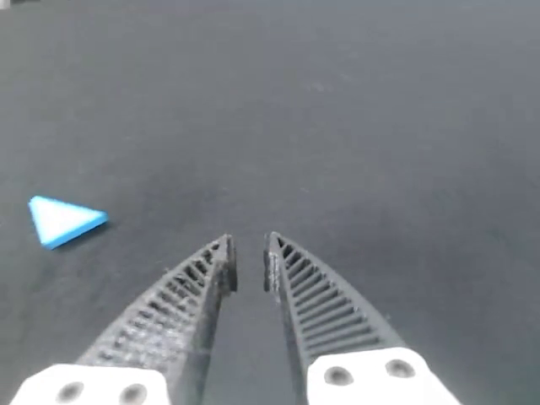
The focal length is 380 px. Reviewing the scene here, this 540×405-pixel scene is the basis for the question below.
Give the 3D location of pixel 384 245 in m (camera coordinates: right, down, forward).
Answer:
(0.065, 0.027, 0.210)

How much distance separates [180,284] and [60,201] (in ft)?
0.562

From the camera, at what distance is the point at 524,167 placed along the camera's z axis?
23.0cm

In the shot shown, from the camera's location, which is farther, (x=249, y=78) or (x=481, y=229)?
(x=249, y=78)

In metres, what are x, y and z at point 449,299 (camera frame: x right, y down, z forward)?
(0.093, 0.052, 0.194)

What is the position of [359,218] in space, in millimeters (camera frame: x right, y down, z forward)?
(54, 13, 219)

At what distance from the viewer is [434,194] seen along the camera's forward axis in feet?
0.736

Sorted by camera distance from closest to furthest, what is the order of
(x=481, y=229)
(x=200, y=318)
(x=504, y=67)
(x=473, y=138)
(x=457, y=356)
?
(x=200, y=318) < (x=457, y=356) < (x=481, y=229) < (x=473, y=138) < (x=504, y=67)

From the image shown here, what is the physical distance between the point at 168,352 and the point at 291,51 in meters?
0.257

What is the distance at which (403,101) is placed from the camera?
261 mm

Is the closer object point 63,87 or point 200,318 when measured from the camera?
point 200,318

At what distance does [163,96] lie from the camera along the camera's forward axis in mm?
277

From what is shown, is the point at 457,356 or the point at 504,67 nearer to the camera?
the point at 457,356

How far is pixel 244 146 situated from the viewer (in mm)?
251

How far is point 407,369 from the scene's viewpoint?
0.078m

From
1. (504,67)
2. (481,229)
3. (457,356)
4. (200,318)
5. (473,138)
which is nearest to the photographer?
(200,318)

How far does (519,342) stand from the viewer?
18.2cm

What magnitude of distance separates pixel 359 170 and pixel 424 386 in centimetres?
17.2

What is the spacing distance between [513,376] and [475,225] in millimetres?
77

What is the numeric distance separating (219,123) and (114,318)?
0.451 ft

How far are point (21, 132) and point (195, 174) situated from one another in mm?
132

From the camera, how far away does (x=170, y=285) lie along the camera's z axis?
10.3cm

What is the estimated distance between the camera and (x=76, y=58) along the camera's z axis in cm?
30.4
